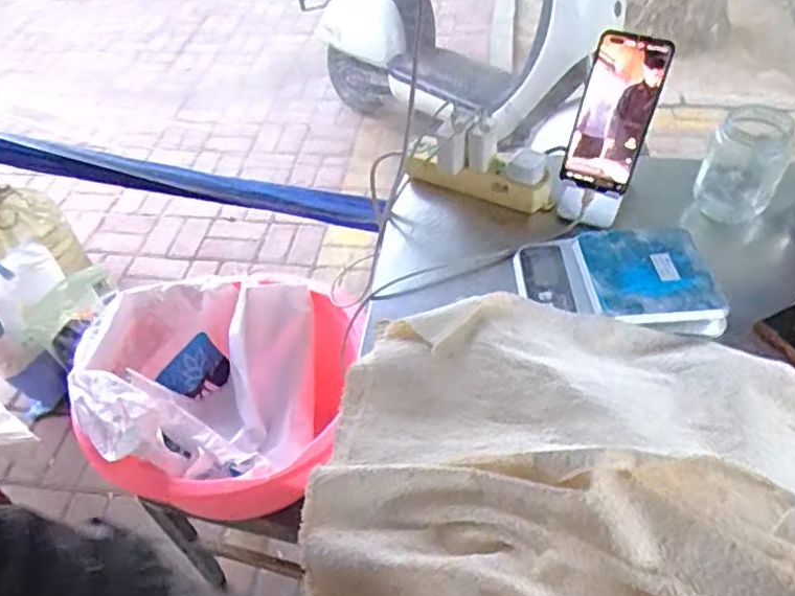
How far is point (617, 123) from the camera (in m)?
0.671
